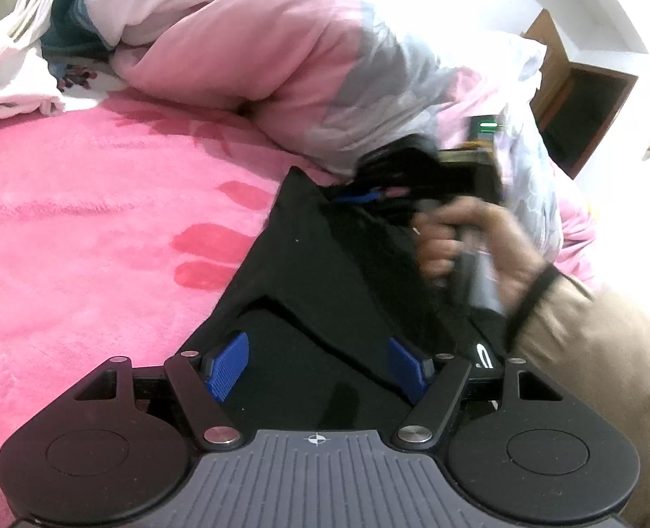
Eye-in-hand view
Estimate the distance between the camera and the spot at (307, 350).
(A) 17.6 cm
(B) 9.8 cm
A
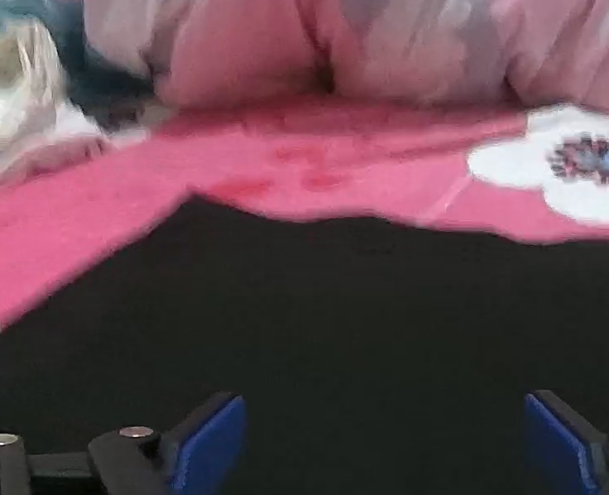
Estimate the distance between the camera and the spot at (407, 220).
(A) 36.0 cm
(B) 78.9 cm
A
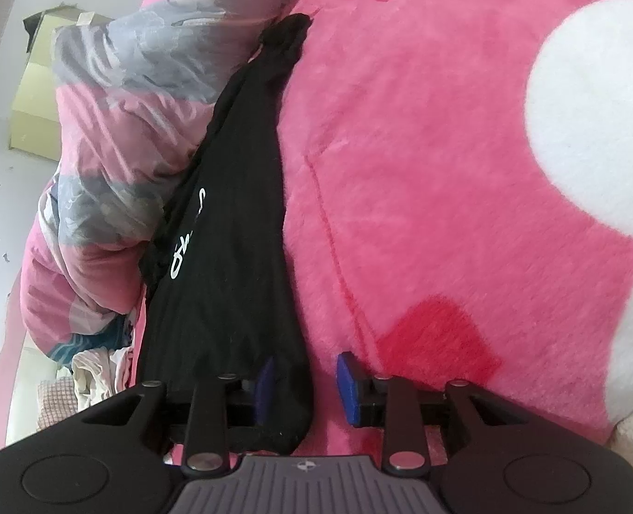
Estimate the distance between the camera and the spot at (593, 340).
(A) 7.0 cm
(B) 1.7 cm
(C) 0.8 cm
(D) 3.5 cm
A
